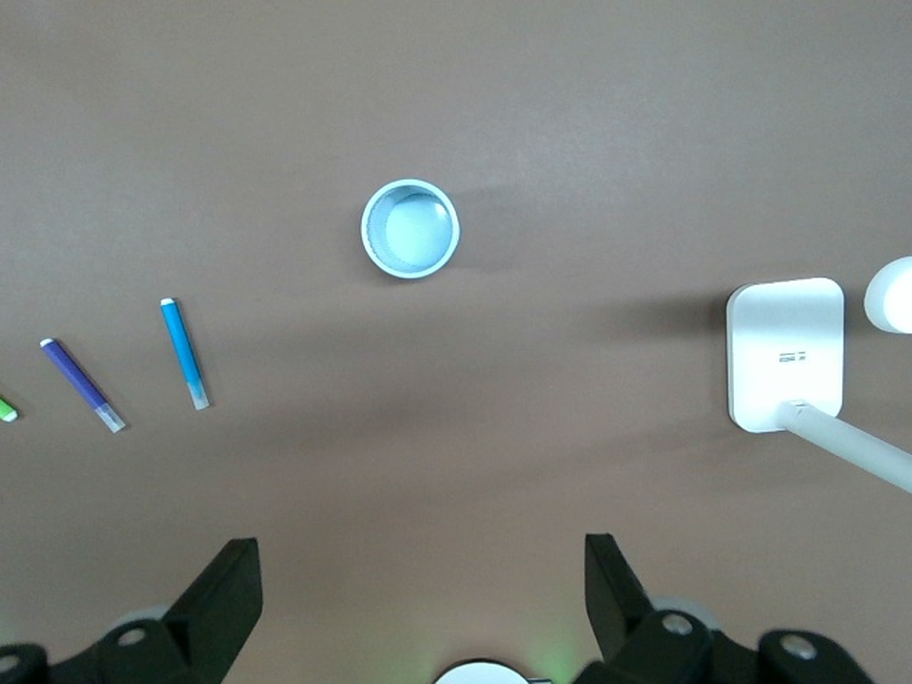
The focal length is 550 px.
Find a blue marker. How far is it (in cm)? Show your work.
Pixel: (183, 355)
Endpoints: (166, 300), (202, 408)
Apparent span = sqrt((202 - 166)^2 + (408 - 300)^2) = 114 px
Real span ≈ 13.1 cm
Depth = focal length * real span / apparent span = 550 * 13.1 / 114 = 63.2 cm
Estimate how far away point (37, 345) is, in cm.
64.4
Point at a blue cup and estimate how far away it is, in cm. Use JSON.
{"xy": [411, 230], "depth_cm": 59.9}
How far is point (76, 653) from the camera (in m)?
0.731
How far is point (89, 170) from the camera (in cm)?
60.1
